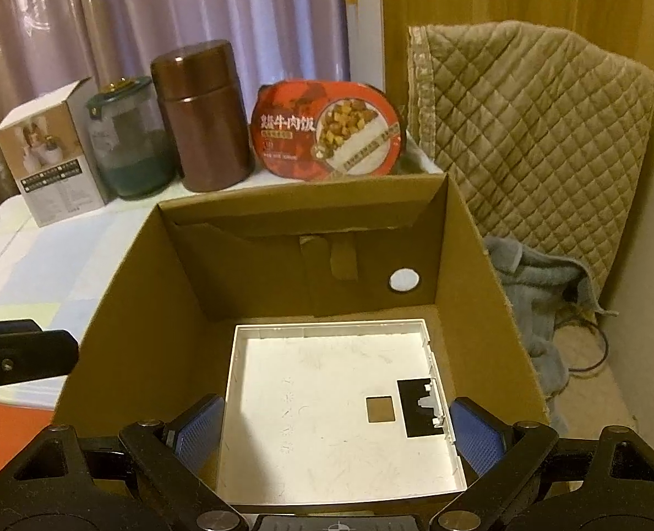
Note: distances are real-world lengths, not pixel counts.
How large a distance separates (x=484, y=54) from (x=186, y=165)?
433 millimetres

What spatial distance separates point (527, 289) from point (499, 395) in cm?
49.8

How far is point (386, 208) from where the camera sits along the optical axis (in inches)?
11.25

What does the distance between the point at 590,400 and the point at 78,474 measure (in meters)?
0.75

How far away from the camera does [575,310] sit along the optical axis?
27.11 inches

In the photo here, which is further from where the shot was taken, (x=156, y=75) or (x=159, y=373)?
(x=156, y=75)

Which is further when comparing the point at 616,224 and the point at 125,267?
the point at 616,224

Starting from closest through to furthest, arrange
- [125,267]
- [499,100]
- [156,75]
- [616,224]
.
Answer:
[125,267] < [156,75] < [499,100] < [616,224]

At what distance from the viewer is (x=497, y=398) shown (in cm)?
19.3

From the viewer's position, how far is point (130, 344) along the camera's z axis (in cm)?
23.4

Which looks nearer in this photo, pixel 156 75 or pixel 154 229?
pixel 154 229

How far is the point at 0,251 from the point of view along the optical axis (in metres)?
0.52

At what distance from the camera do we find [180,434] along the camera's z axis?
0.10 m

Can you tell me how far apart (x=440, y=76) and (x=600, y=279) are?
0.49 metres

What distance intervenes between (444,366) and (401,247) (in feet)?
0.32

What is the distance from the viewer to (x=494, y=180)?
1.888 feet

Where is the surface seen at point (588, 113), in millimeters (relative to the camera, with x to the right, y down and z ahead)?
(392, -241, 506)

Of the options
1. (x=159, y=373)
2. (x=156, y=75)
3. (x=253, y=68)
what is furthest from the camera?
(x=253, y=68)

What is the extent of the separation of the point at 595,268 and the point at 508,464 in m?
0.75

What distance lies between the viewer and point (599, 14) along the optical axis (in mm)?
455

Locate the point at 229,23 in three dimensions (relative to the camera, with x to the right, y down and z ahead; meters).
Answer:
(-0.325, -0.813, 1.181)

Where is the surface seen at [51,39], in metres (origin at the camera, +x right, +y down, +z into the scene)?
(-1.023, -0.872, 1.116)

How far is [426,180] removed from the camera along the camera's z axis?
10.73 inches
